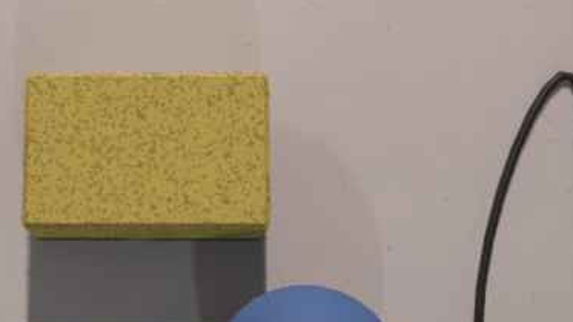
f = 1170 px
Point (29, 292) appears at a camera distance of 435 mm.
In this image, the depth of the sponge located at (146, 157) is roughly 413 mm.
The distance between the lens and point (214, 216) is 411 mm.
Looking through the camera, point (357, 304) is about 397 mm away.
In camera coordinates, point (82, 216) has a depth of 407 mm.
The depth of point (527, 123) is 458 mm.
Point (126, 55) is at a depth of 455 mm.
